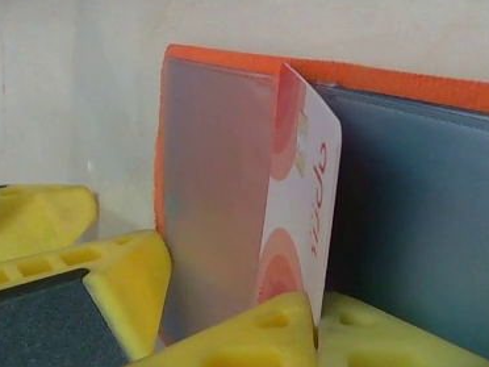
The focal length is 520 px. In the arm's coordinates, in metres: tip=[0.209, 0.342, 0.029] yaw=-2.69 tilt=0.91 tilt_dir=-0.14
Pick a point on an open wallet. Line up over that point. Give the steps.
Open wallet: pixel (456, 203)
Where the gripper would land: (382, 299)
Offset right in the picture ≈ 0.023 m
Offset up in the picture ≈ 0.024 m
Picture right, in the arm's axes = (cos(yaw), sin(yaw)) = (cos(-2.69), sin(-2.69)) = (-0.900, -0.436)
Picture up, in the arm's axes = (-sin(yaw), cos(yaw)) = (0.436, -0.900)
Move = offset right * picture right + offset up * picture up = 0.023 * (-0.900, -0.436) + 0.024 * (0.436, -0.900) = (-0.010, -0.032) m
Target = tip + move = (0.209, 0.342) + (-0.010, -0.032) = (0.199, 0.310) m
Distance to move = sqrt((-0.010)^2 + (-0.032)^2) = 0.034 m
Lined up to begin with (within 0.02 m)? 0.034 >= 0.02, so no
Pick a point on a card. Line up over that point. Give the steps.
Card: pixel (309, 176)
Where the gripper would land: (382, 299)
Offset right in the picture ≈ -0.001 m
Offset up in the picture ≈ 0.026 m
Picture right, in the arm's axes = (cos(yaw), sin(yaw)) = (cos(-2.69), sin(-2.69)) = (-0.900, -0.436)
Picture up, in the arm's axes = (-sin(yaw), cos(yaw)) = (0.436, -0.900)
Move = offset right * picture right + offset up * picture up = -0.001 * (-0.900, -0.436) + 0.026 * (0.436, -0.900) = (0.012, -0.023) m
Target = tip + move = (0.209, 0.342) + (0.012, -0.023) = (0.221, 0.319) m
Distance to move = sqrt(0.012^2 + (-0.023)^2) = 0.026 m
Lined up to begin with (within 0.02 m)? 0.026 >= 0.02, so no
